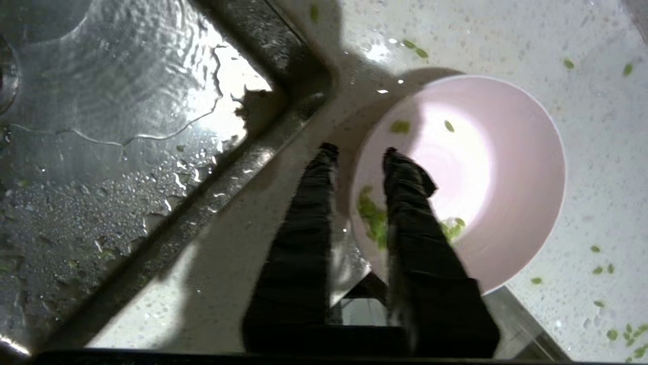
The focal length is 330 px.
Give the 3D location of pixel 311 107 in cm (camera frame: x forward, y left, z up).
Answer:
(20.4, 0.9, 4.9)

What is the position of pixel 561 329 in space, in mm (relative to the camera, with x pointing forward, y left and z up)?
(301, -218, -132)

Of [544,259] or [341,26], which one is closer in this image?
[341,26]

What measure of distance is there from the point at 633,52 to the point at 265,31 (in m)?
0.279

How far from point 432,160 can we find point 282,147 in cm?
9.9

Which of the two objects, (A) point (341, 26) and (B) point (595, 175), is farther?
(B) point (595, 175)

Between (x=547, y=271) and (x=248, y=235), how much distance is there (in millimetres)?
254

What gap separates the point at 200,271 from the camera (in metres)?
0.215

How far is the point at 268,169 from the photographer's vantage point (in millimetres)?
210

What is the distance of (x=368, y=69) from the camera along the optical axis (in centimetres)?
21.0

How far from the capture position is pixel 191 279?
0.215m

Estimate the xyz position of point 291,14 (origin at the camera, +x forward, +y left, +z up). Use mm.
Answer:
(192, 20, 100)

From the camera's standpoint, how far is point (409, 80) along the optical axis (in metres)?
0.218

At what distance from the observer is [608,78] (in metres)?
0.252

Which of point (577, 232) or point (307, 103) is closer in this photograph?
point (307, 103)

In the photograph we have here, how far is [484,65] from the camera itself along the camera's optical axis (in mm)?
227

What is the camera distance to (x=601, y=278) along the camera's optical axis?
0.295 m

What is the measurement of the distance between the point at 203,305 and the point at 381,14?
0.221 meters

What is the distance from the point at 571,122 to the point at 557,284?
14.1 centimetres

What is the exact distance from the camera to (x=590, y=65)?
0.246m

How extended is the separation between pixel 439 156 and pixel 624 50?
17.7cm
